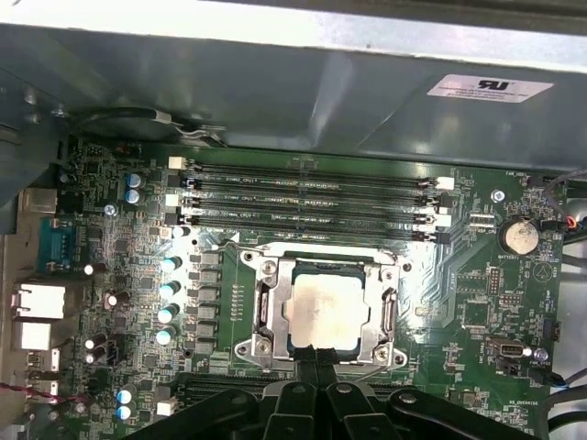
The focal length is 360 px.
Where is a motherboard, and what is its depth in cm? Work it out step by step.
Position in the image: (208, 261)
Opposite edges: (20, 286), (556, 313)
Apparent size = sqrt((556 - 20)**2 + (313 - 286)**2) = 537 px
True size ~ 30.5 cm
Distance = focal length * true size / apparent size = 360 * 30.5 / 537 = 20.4 cm
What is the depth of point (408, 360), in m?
0.220
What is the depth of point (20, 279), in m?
0.188
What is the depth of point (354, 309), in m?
0.210
